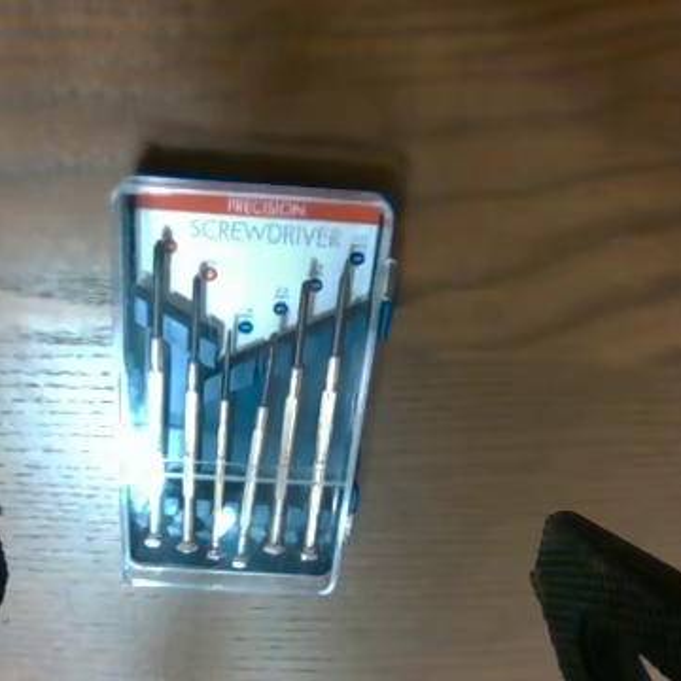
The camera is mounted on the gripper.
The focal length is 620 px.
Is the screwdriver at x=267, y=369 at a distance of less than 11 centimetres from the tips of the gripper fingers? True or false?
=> true
